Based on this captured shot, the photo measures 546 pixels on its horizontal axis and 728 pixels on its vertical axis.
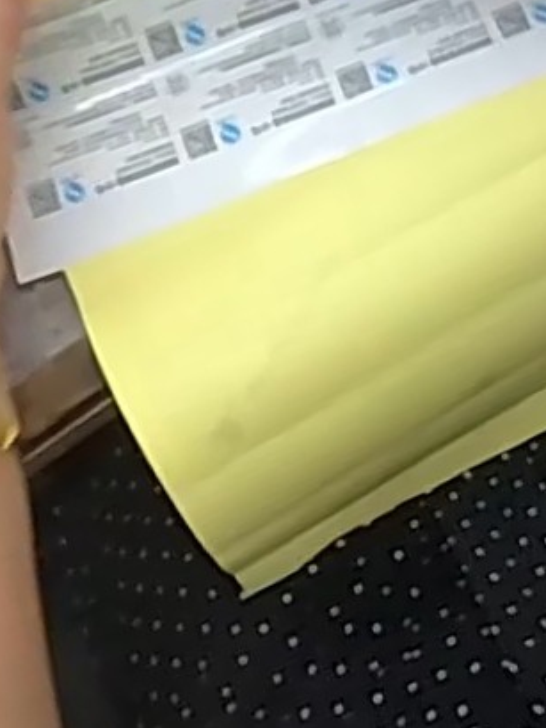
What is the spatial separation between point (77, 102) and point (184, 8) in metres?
0.053

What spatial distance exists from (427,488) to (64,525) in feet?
0.604

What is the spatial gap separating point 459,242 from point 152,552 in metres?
0.195

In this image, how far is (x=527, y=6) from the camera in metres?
0.393

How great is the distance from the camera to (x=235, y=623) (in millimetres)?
468

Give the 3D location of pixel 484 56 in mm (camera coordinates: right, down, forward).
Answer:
(75, -109, 393)

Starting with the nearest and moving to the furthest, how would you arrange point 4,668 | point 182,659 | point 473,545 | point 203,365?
1. point 4,668
2. point 203,365
3. point 473,545
4. point 182,659

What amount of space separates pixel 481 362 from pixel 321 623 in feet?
0.413

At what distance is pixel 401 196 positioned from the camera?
0.386 metres

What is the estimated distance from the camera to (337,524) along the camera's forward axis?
471 mm

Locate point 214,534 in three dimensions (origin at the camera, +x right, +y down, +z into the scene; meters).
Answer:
(-0.019, 0.055, 0.397)

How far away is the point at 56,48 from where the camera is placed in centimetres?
40.2

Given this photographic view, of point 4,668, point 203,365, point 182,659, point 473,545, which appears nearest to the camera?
point 4,668

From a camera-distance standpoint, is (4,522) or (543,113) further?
(543,113)

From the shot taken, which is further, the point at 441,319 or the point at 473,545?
the point at 473,545

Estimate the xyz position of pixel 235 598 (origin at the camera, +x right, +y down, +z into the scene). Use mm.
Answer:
(-14, 90, 471)

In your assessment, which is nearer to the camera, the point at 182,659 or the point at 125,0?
the point at 125,0

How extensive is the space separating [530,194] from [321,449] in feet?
0.373

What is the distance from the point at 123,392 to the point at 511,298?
0.137 metres

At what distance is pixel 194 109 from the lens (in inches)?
16.13

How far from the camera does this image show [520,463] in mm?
467

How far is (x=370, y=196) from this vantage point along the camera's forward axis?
38.4 centimetres

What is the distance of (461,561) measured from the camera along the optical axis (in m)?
0.430
